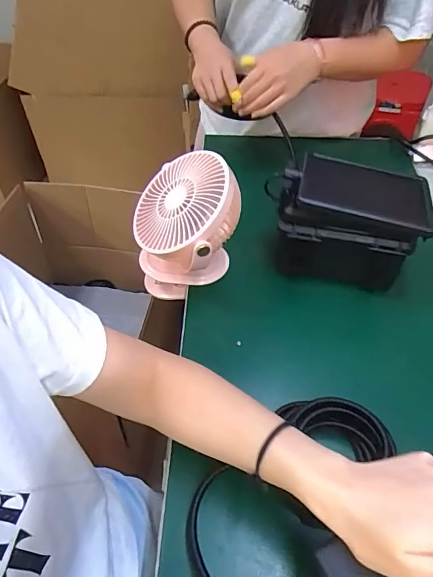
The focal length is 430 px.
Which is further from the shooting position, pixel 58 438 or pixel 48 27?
pixel 48 27

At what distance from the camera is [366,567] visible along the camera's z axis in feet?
0.96

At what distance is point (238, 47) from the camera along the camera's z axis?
30.56 inches

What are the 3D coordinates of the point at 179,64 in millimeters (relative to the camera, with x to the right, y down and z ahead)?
(-121, -738, 1419)

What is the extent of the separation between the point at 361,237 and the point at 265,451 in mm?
301

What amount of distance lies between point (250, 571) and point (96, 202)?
40.77 inches

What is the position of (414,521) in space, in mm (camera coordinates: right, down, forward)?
(125, 147, 271)

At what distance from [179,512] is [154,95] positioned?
1.46 metres

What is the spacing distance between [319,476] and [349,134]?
715mm

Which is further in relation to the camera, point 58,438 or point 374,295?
point 374,295

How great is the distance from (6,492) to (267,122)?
0.73 metres

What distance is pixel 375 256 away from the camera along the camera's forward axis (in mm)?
542

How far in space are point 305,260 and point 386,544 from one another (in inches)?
14.84

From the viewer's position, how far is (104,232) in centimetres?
126.6

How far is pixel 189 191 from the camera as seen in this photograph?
21.37 inches

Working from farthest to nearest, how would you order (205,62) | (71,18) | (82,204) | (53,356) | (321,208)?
(71,18) → (82,204) → (205,62) → (321,208) → (53,356)

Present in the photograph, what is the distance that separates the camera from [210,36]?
72.6 centimetres

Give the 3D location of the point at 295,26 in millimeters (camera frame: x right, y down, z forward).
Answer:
(132, -438, 719)

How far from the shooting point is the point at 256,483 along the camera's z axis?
1.445 ft

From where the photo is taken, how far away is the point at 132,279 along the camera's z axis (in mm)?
1342

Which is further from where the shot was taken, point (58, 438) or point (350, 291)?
point (350, 291)

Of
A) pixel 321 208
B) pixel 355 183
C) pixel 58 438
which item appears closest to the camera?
pixel 58 438

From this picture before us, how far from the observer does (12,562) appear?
0.30m
